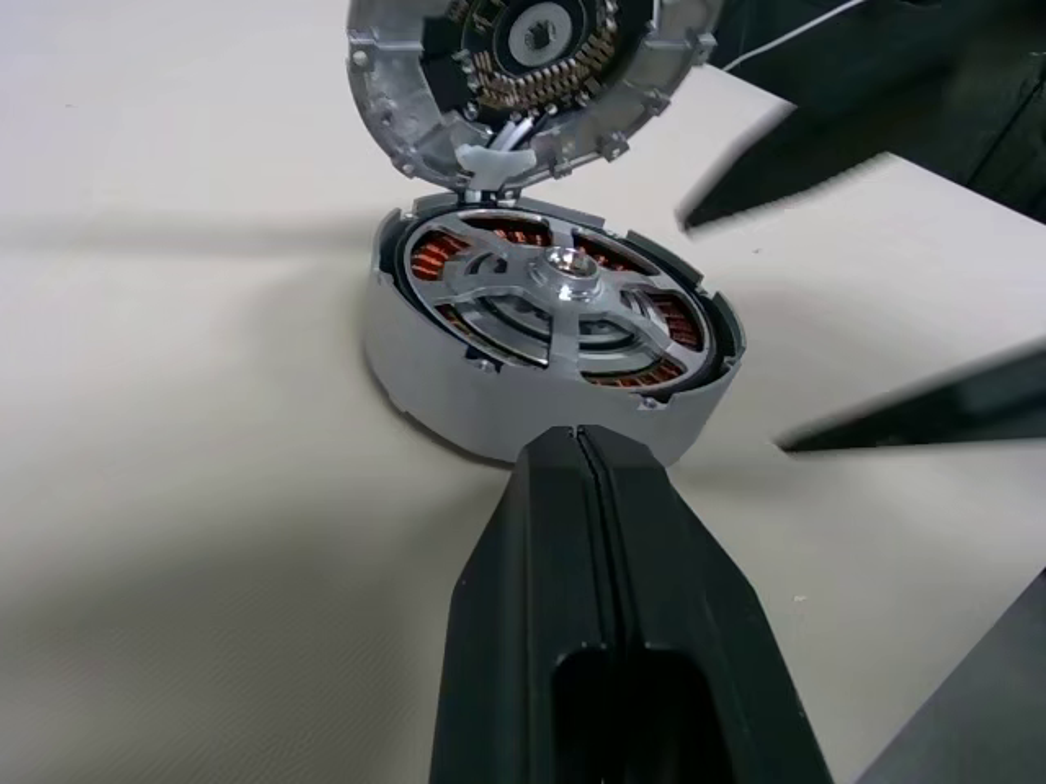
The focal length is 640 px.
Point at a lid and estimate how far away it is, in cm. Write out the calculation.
Pixel: (487, 97)
Endpoints: (355, 100), (669, 100)
Size in the image = 669 - 355 = 314 px
Physical size ≈ 7.4 cm
Depth = focal length * physical size / size in the image = 640 * 7.4 / 314 = 15.1 cm
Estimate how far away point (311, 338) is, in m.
0.160
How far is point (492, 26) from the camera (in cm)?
14.4
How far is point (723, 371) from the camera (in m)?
0.149
